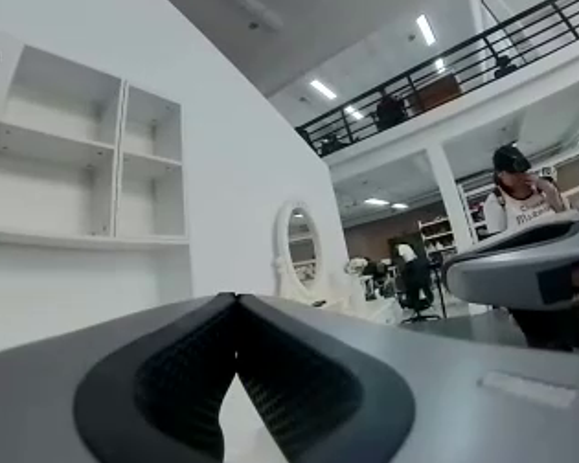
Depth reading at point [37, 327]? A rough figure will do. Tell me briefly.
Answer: 67 cm from the camera.
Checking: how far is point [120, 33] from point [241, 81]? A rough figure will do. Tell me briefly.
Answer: Best guess: 97 cm.
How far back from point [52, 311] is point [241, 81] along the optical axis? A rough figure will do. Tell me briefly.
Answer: Estimated 109 cm.
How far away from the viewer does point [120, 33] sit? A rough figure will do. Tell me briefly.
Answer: That's 100 cm.
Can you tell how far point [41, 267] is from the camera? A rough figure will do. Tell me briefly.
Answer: Maybe 71 cm.
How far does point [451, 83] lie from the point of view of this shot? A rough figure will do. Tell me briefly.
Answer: 346 cm from the camera.
